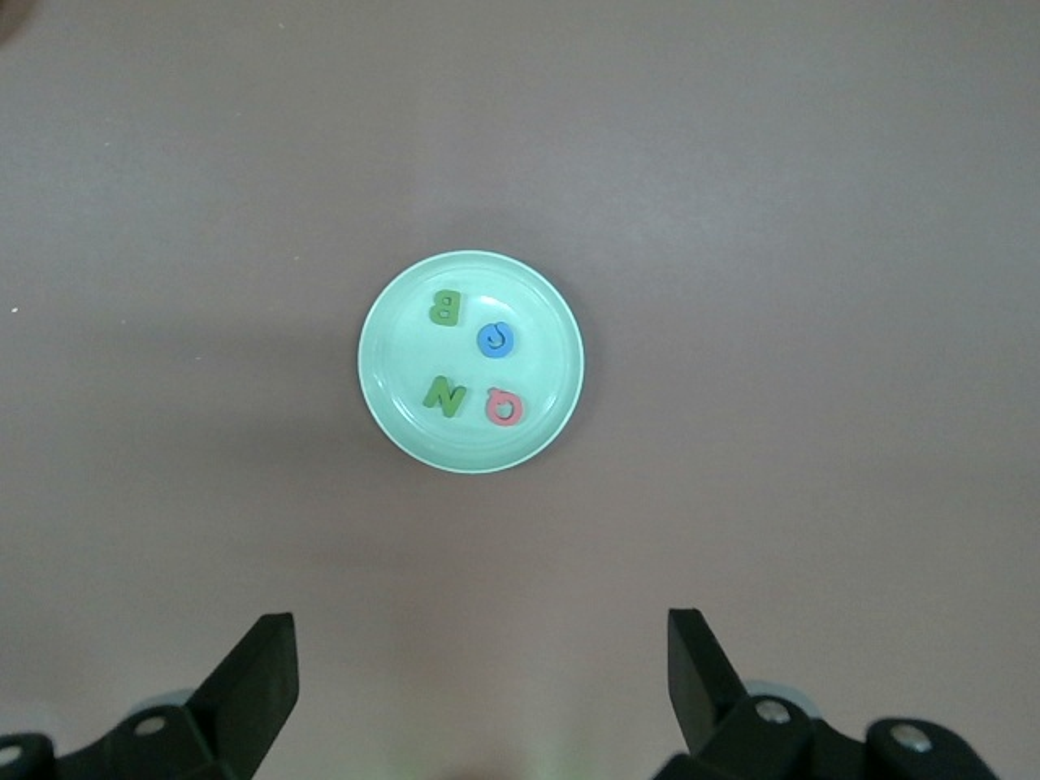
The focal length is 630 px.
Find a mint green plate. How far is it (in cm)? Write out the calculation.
Pixel: (472, 356)
Edge pixels: (358, 361), (582, 361)
Size in pixels = 582 - 358 = 224 px
Real size ≈ 19.7 cm
Depth = focal length * real size / size in pixels = 630 * 19.7 / 224 = 55.4 cm
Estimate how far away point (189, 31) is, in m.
0.53
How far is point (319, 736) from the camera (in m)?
0.66
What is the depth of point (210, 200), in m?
0.55
